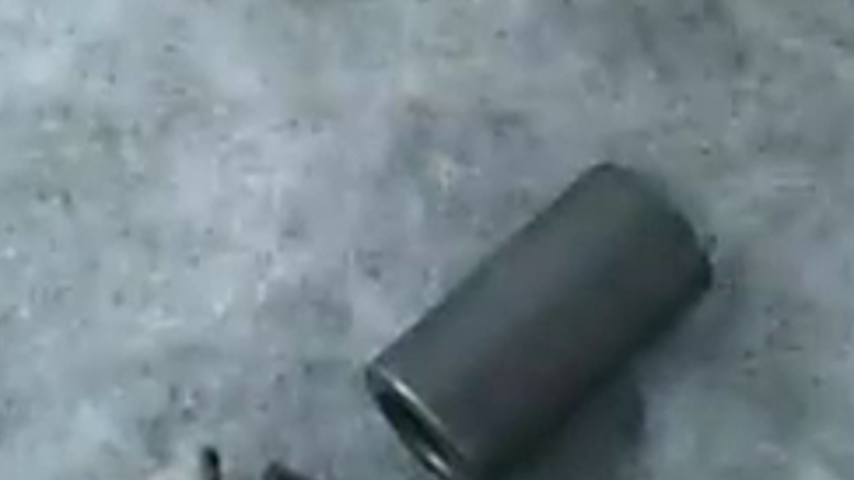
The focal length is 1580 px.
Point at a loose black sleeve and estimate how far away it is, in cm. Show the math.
Location: (540, 327)
Edges: (482, 259), (600, 389)
Span in pixels = sqrt((600 - 482)^2 + (389 - 259)^2) = 176 px
Real span: about 1.7 cm
Distance from the camera = focal length * real span / span in pixels = 1580 * 1.7 / 176 = 15.3 cm
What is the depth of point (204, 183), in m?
0.177
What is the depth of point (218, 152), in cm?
17.9
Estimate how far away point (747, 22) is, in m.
0.182
